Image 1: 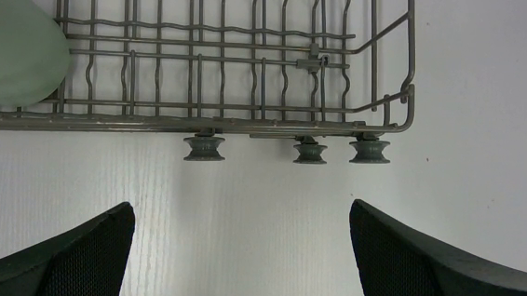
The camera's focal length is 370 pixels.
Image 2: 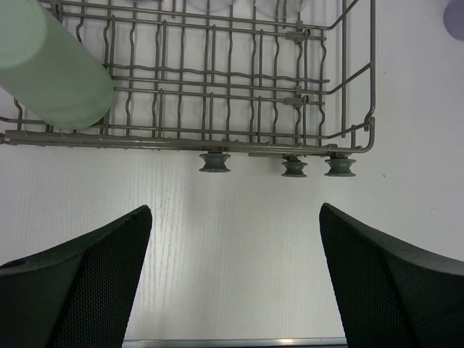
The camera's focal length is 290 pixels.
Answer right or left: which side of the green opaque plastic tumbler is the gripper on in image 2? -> right
